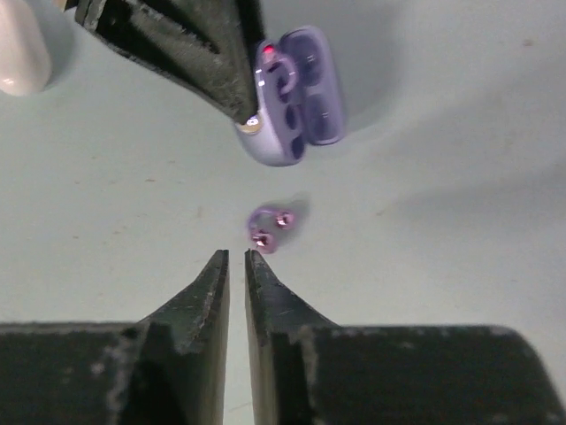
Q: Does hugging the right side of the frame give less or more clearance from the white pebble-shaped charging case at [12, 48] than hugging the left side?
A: more
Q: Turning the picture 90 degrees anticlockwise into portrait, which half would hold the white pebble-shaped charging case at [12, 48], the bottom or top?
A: bottom
